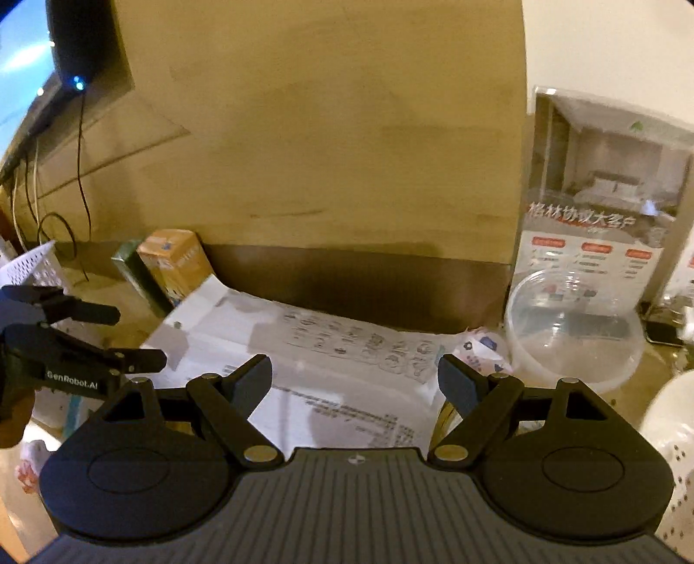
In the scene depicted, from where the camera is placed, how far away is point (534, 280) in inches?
9.31

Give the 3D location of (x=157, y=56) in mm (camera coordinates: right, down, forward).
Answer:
(-163, -187, 184)

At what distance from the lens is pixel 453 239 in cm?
22.5

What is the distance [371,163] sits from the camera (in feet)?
0.676

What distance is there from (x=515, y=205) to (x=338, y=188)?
123 millimetres

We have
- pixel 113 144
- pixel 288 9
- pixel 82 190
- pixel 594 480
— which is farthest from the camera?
pixel 82 190

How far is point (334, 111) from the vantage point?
7.39 inches

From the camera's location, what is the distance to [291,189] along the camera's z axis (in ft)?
0.791

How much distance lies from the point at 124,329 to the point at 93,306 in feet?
0.626

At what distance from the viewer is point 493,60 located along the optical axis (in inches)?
5.30

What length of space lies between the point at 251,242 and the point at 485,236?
0.679 feet

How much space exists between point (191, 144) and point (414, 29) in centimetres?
20.2

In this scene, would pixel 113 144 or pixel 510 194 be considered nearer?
pixel 510 194

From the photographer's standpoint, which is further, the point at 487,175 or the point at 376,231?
the point at 376,231

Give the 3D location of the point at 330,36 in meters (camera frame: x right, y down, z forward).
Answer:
(-0.014, -0.146, 0.152)

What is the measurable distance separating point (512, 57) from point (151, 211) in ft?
1.227

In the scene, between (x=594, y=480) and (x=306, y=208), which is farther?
(x=306, y=208)

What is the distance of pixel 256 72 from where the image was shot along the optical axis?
18.1 cm

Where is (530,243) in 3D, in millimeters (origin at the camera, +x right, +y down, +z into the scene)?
(148, -33, 243)

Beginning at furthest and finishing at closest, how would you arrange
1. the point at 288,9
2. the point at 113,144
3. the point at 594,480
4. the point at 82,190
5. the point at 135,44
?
the point at 82,190 → the point at 113,144 → the point at 135,44 → the point at 288,9 → the point at 594,480

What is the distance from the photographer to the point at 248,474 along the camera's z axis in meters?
0.049

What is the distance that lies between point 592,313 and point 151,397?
33.4cm

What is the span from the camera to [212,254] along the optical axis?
33.1 centimetres
